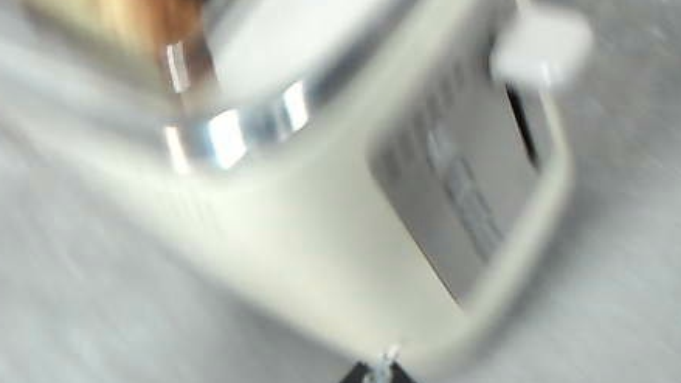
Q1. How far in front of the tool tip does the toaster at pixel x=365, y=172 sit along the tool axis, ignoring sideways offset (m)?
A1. Around 0.09 meters to go.

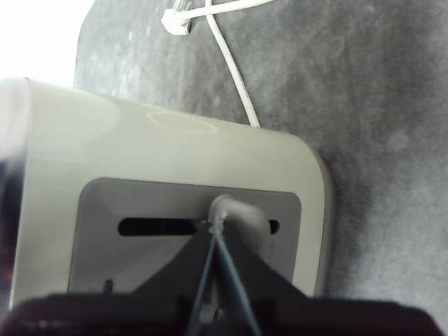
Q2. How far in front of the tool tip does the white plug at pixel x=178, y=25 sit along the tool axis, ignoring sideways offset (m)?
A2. Around 0.32 meters to go.

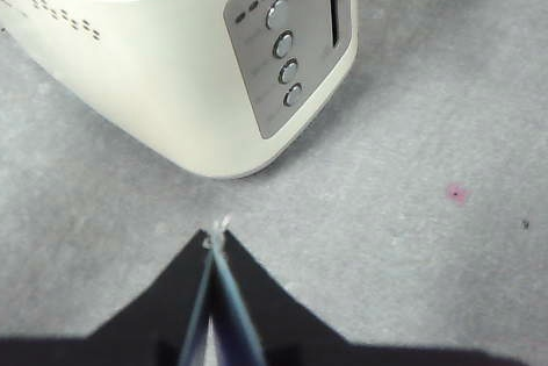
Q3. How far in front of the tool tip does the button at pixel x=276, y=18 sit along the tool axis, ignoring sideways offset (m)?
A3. Around 0.12 meters to go.

